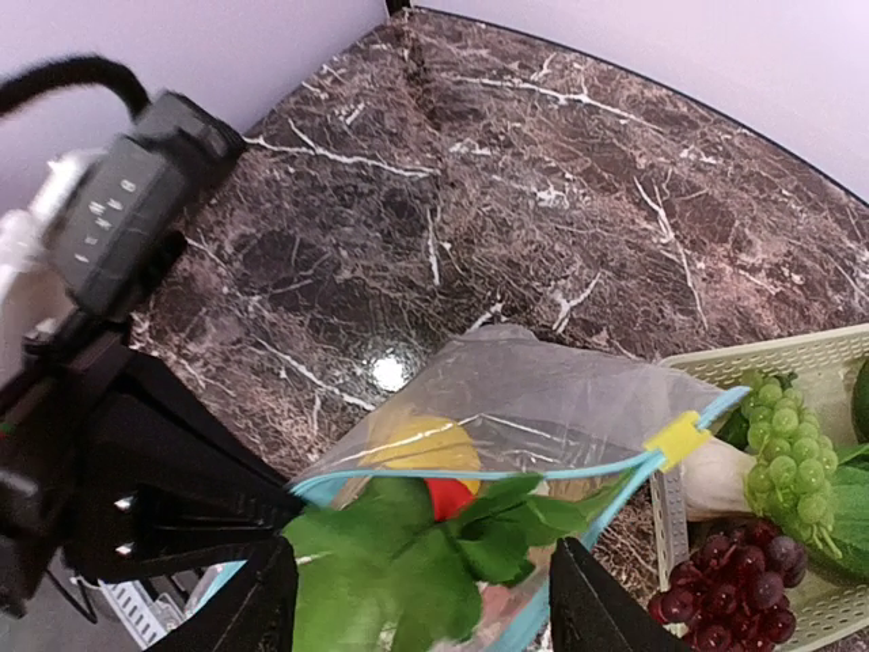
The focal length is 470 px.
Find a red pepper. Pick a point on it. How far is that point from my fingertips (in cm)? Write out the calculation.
Where the fingertips would meet: at (423, 562), depth ≈ 9.4 cm
Red pepper: at (450, 497), depth ≈ 12.3 cm
Forward = object depth − fingertip depth = 12.3 − 9.4 = 2.9 cm
Right of the fingertips ≈ 0.7 cm
Down from the fingertips ≈ -0.4 cm
Total distance = √(forward² + right² + down²) = √(2.9² + 0.7² + (-0.4)²) = 3.0 cm
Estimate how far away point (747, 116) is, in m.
0.435
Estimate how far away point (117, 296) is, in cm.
9.0
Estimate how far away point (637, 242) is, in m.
0.391
